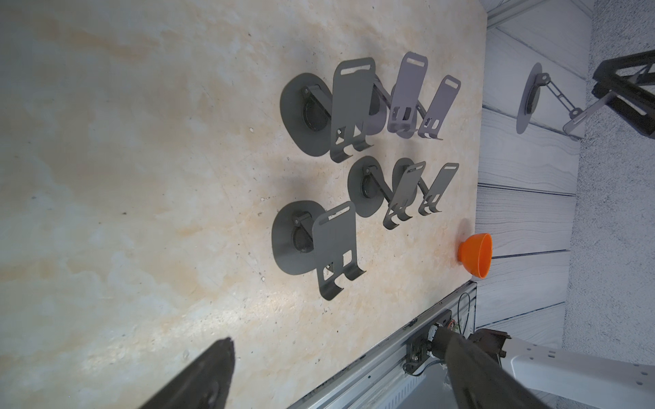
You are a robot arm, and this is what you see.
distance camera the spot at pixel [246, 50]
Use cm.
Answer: I'd say 21 centimeters.
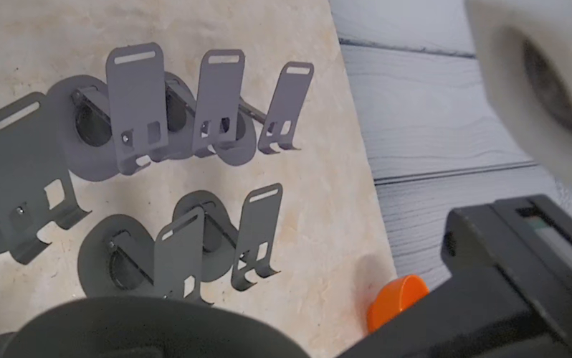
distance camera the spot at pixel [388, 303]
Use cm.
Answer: I'd say 66 centimeters.
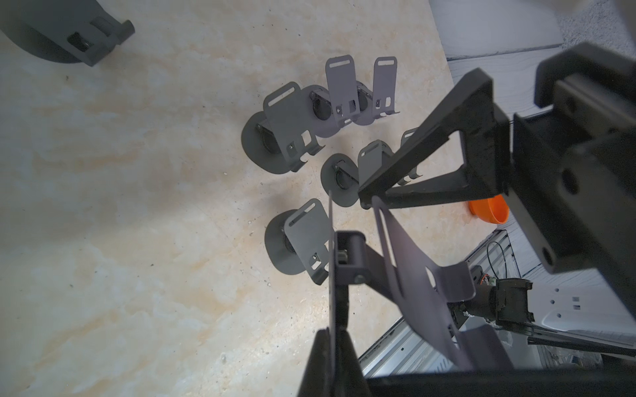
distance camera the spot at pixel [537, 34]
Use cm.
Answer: I'd say 52 centimeters.
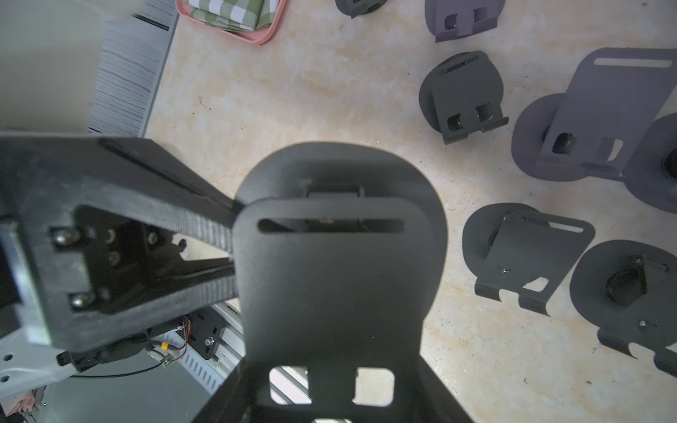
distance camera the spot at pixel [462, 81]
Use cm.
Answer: I'd say 25 centimeters.
